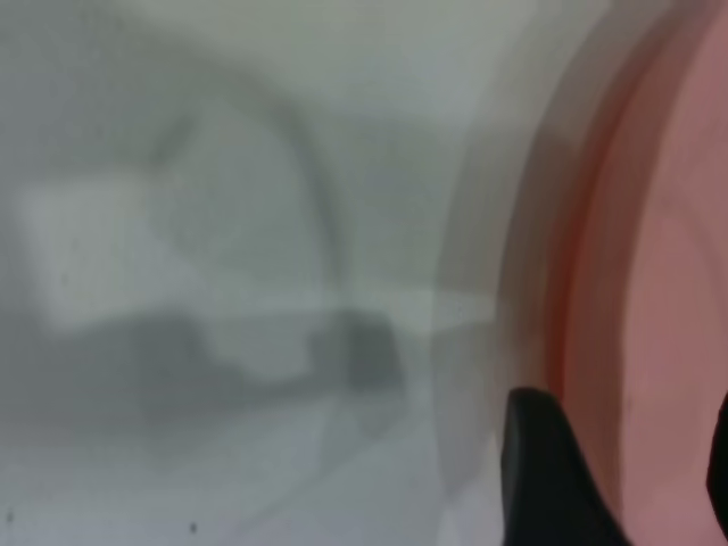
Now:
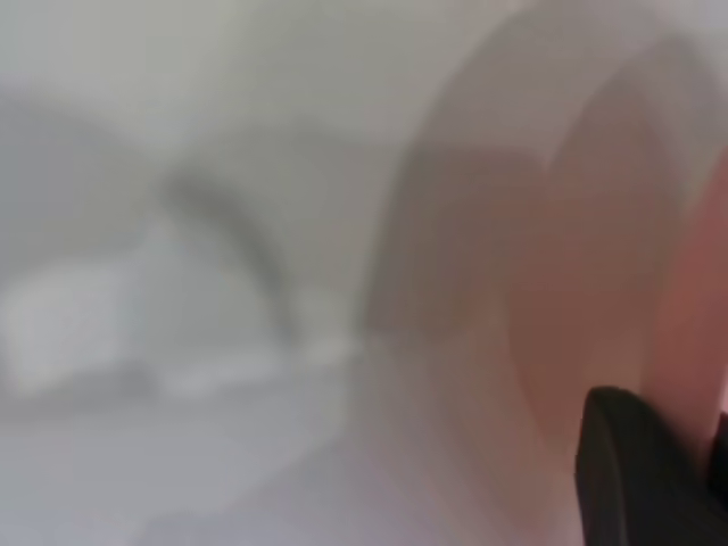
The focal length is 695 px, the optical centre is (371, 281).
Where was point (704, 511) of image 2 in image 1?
on the gripper
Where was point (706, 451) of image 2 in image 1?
on the gripper
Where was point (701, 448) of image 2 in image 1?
on the gripper
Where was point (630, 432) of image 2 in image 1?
on the gripper
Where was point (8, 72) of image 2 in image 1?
out of view
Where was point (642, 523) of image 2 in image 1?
on the gripper
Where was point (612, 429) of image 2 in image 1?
on the gripper
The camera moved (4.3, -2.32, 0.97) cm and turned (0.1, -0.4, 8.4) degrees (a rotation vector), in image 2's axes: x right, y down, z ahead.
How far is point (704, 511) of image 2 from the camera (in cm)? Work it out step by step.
In image 1: it moves with the camera, so can't triangulate
Depth: about 8.9 cm
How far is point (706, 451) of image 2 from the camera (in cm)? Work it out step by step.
In image 1: it moves with the camera, so can't triangulate
Depth: about 10.3 cm
